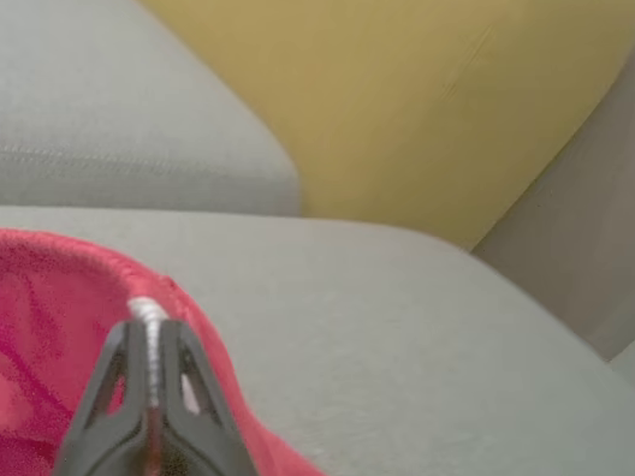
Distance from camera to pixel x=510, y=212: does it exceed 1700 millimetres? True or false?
false
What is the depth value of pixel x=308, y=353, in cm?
32.2 centimetres
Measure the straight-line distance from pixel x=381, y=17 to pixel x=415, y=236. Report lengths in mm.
257 millimetres
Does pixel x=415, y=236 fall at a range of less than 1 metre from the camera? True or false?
true
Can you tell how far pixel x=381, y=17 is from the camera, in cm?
71.8 centimetres
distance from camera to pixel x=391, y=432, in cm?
30.5 centimetres
